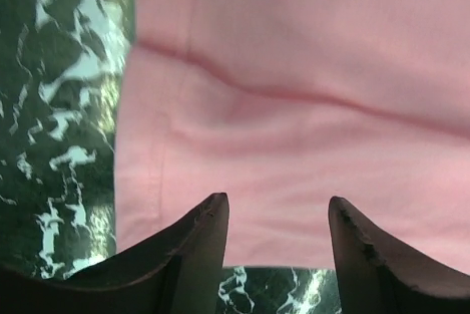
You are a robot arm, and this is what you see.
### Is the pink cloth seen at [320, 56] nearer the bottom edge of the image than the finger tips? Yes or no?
No

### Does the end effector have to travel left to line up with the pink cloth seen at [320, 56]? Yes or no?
No

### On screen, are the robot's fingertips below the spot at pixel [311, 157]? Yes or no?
Yes

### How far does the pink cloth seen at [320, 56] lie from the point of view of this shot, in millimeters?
182 mm

